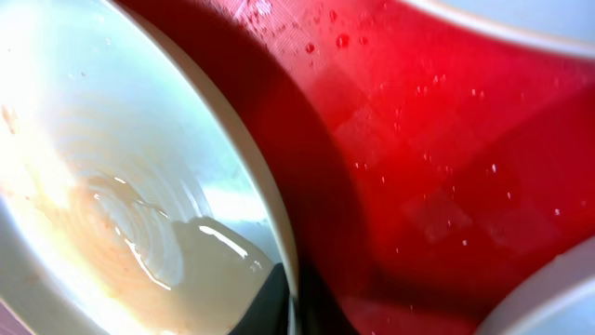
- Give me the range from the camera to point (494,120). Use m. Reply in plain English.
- 0.06 m.
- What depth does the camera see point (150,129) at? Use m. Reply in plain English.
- Maybe 0.09 m.
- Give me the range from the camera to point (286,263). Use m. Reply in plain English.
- Somewhere near 0.09 m.
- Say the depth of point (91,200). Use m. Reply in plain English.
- That's 0.12 m.
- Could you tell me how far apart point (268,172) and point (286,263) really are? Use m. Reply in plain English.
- Approximately 0.03 m.
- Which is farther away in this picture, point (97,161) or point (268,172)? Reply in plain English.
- Looks like point (97,161).
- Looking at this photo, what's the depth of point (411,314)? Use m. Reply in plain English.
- I'd estimate 0.09 m.
